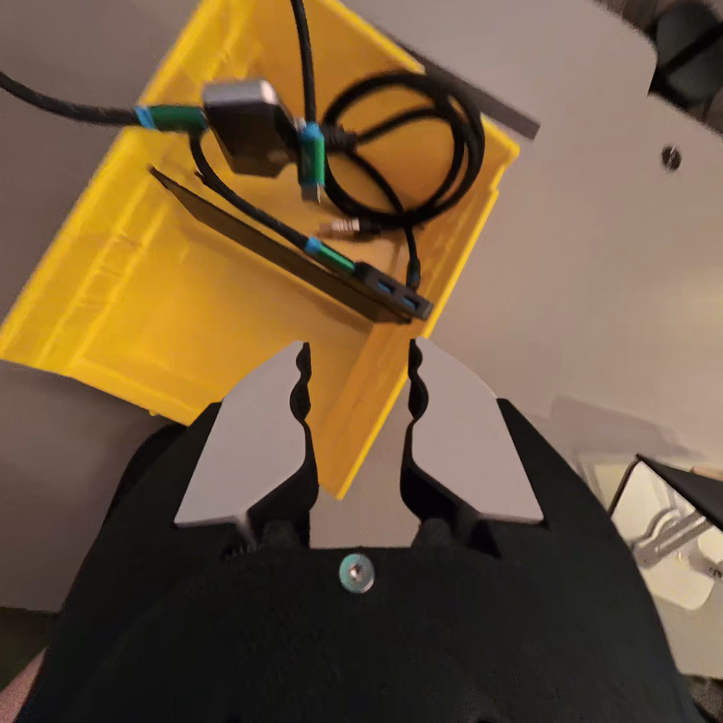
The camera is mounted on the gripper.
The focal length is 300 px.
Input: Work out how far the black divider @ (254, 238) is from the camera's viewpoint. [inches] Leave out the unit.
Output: 8.9
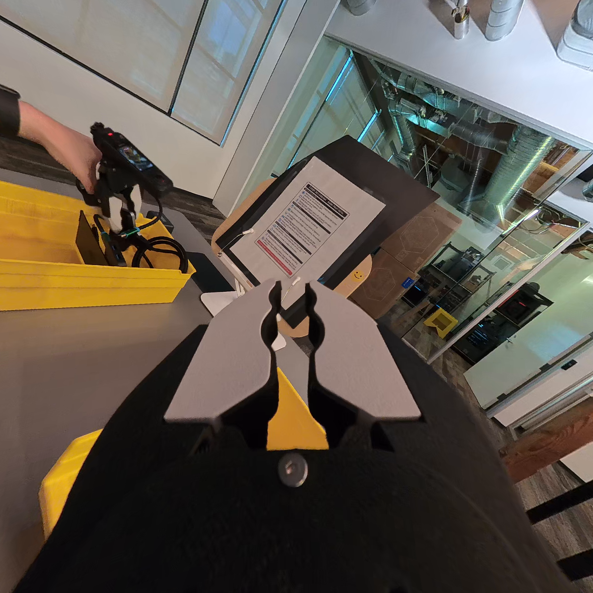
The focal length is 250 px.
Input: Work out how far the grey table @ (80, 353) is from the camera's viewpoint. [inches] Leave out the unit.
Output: 14.7
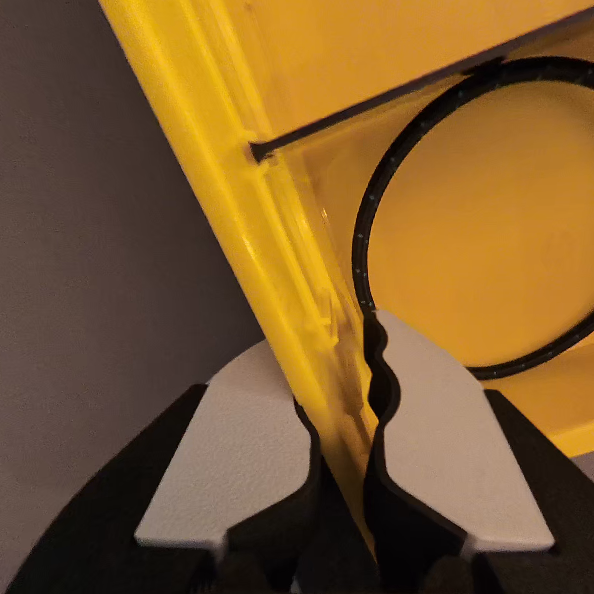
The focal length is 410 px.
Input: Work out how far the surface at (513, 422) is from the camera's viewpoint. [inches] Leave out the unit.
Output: 3.0
